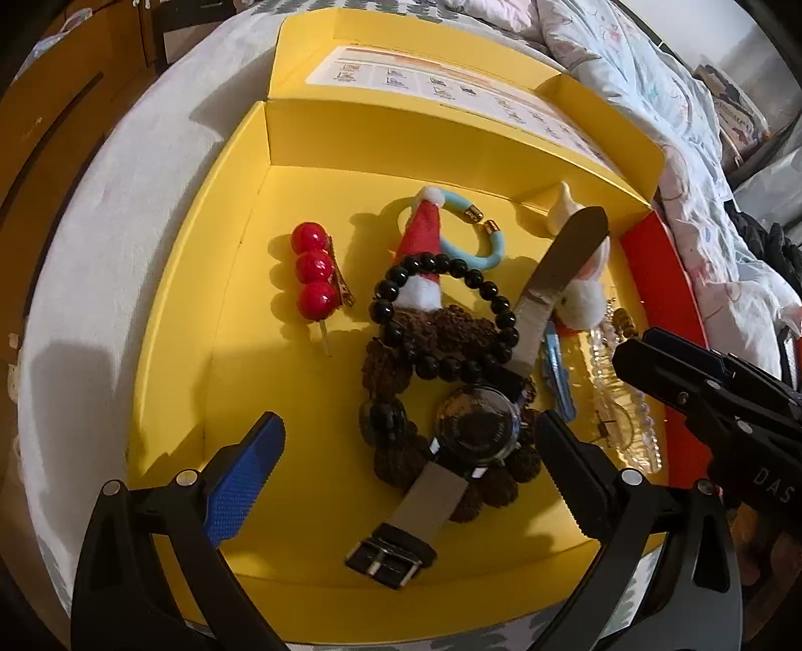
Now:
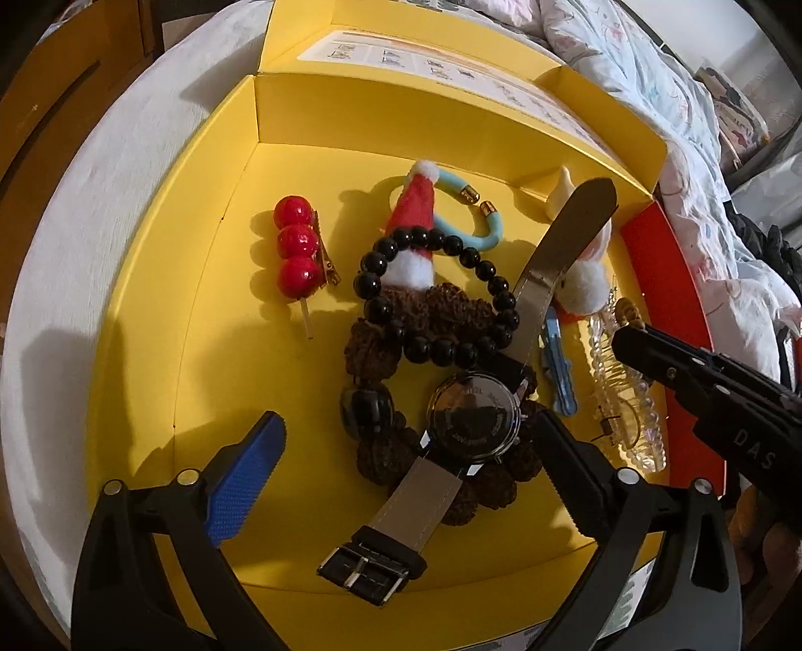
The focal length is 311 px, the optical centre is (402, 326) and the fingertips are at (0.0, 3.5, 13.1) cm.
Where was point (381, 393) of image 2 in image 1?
[395, 406]
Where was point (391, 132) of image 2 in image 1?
[397, 154]
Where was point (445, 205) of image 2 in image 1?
[451, 225]
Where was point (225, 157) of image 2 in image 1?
[241, 184]
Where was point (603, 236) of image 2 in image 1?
[602, 252]
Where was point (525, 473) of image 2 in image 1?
[525, 475]
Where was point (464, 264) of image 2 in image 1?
[469, 285]
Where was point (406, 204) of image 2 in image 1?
[414, 231]
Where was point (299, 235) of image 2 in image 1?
[316, 261]
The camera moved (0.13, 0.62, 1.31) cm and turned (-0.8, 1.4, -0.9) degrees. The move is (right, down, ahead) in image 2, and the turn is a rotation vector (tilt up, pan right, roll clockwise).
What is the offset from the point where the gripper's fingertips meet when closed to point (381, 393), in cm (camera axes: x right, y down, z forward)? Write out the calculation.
Match in image 1: (395, 406)
Lens distortion: small
Without the rotation = (395, 406) rotated by (0.8, -1.4, 0.9) degrees = (386, 401)
Parallax in y = 401 - 393 = 8 px, too small to triangulate
Depth ≈ 10.5 cm
Right of the camera = (x - centre x) · depth / focal length = (381 - 402) · 10.5 / 311 = -0.7 cm
Down from the camera = (y - centre y) · depth / focal length = (393 - 326) · 10.5 / 311 = 2.3 cm
From the fingertips = (right, down, depth) - fingertips = (-0.7, 2.3, 10.5) - (0.0, 3.5, 13.1) = (-0.7, -1.2, -2.6) cm
Is that point where the fingertips would close? maybe
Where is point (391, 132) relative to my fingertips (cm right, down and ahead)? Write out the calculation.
Match in image 1: (397, 154)
Lens distortion: too large to triangulate
Depth ≈ 16.6 cm
Right of the camera ≈ -0.7 cm
Down from the camera ≈ -12.1 cm
From the fingertips = (right, down, depth) - fingertips = (-0.7, -12.1, 16.6) - (0.0, 3.5, 13.1) = (-0.7, -15.6, 3.5) cm
Is that point where the fingertips would close? no
